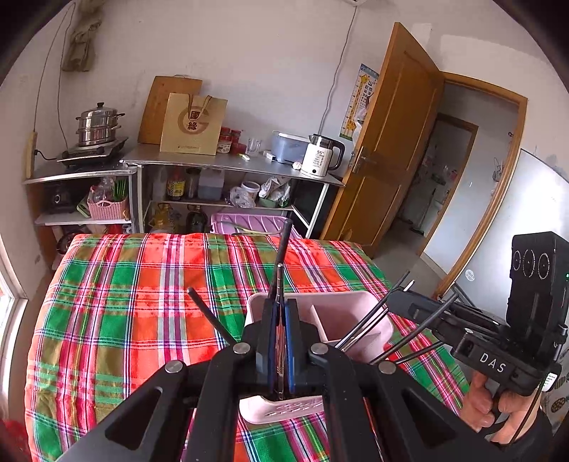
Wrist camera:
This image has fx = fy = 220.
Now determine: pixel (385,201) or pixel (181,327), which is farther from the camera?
pixel (385,201)

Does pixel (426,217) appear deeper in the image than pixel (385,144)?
yes

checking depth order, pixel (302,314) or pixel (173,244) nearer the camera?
pixel (302,314)

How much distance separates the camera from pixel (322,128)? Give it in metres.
1.44

